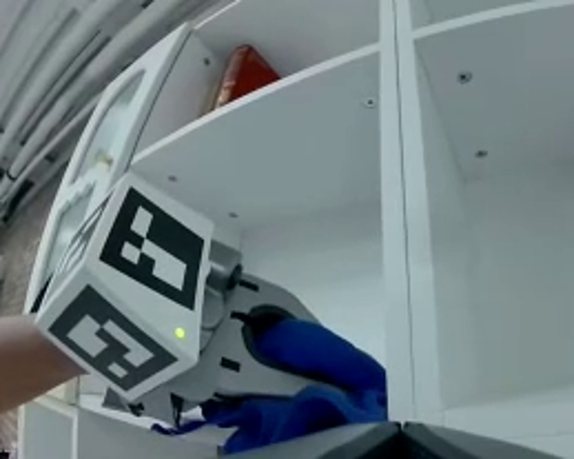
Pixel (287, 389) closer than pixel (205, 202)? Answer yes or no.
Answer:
Yes.
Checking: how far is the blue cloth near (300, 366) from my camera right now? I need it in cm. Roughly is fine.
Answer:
Approximately 21cm.
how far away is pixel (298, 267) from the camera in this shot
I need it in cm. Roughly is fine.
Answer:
Approximately 55cm.
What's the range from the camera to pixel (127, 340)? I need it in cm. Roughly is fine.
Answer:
Approximately 15cm.
